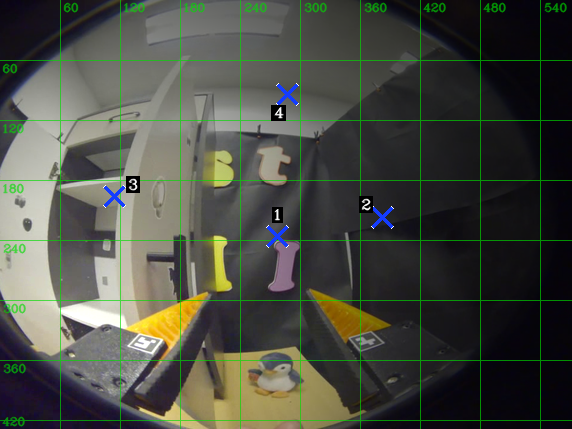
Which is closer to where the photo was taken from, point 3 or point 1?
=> point 3
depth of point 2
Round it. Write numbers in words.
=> sixty-eight centimetres
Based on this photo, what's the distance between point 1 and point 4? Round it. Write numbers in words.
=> one hundred forty-six centimetres
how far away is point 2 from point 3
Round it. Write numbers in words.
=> ninety-four centimetres
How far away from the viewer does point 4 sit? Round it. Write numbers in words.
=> one hundred forty-two centimetres
